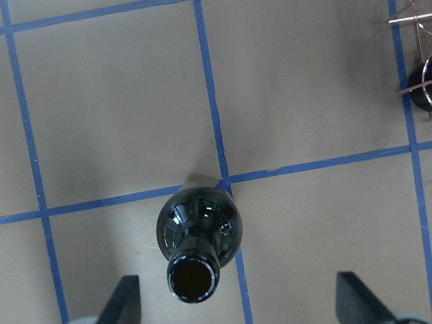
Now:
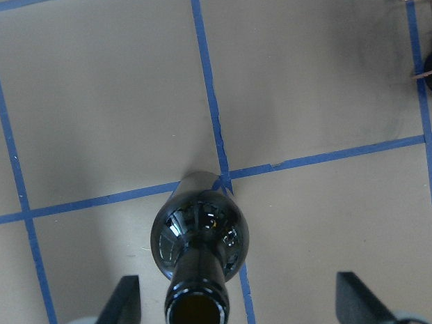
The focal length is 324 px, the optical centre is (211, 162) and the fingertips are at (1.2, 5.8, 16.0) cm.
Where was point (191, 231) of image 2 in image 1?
[191, 219]
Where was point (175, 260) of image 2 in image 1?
[176, 244]
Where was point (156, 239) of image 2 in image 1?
[161, 230]
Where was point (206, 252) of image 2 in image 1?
[204, 239]
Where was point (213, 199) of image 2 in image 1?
[212, 195]
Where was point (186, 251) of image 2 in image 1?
[186, 238]
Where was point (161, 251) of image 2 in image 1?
[165, 241]
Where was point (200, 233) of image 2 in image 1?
[199, 221]
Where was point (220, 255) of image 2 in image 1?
[215, 243]
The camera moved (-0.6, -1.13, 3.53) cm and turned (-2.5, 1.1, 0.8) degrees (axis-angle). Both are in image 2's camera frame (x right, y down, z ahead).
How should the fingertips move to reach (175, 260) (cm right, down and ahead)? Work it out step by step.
Match in image 1: (176, 244)
Lens distortion: small
Without the rotation = (176, 244) rotated by (2.5, -1.1, -0.8) degrees = (171, 230)
Parallax in y = 230 - 260 = -30 px
Pixels from centre = 230 - 162 = 68 px
Depth = (focal length × move down - pixels from centre × move ahead) / parallax = (324 × (-1.13) - 68 × 3.53) / (-30) = (-366.12 - 240.04) / (-30) = -606.16 / (-30) = 20.2 cm
Right of the camera = (x - centre x) × depth / focal length = (175 - 211) × 20.2 / 324 = -2.2 cm
Down from the camera = (y - centre y) × depth / focal length = (260 - 162) × 20.2 / 324 = 6.1 cm
Offset = (right, down, depth) - fingertips = (-2.2, 6.1, 20.2) - (1.2, 5.8, 16.0) = (-3.4, 0.3, 4.2) cm
Between the fingers? no
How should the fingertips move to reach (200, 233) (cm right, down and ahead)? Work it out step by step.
Match in image 1: (199, 221)
Lens distortion: small
Without the rotation = (199, 221) rotated by (2.5, -1.1, -0.8) degrees = (194, 207)
Parallax in y = 207 - 233 = -26 px
Pixels from centre = 207 - 162 = 45 px
Depth = (focal length × move down - pixels from centre × move ahead) / parallax = (324 × (-1.13) - 45 × 3.53) / (-26) = (-366.12 - 158.85) / (-26) = -524.97 / (-26) = 20.2 cm
Right of the camera = (x - centre x) × depth / focal length = (200 - 211) × 20.2 / 324 = -0.7 cm
Down from the camera = (y - centre y) × depth / focal length = (233 - 162) × 20.2 / 324 = 4.4 cm
Offset = (right, down, depth) - fingertips = (-0.7, 4.4, 20.2) - (1.2, 5.8, 16.0) = (-1.9, -1.4, 4.2) cm
Between the fingers? no
